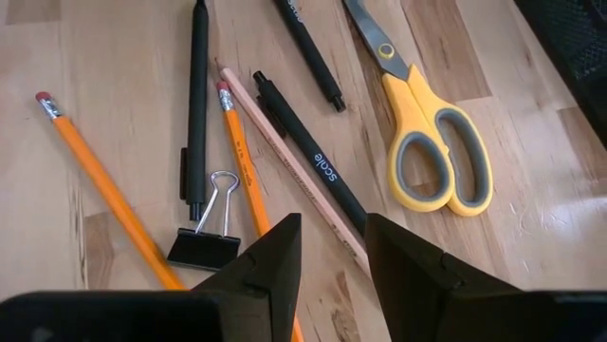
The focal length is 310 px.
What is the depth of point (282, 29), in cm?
20.1
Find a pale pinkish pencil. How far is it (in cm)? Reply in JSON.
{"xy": [317, 198], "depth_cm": 17.2}
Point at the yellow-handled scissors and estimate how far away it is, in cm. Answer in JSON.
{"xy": [422, 110], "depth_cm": 18.8}
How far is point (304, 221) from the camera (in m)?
0.171
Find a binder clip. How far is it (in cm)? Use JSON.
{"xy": [203, 250], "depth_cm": 15.8}
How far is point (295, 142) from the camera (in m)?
0.181
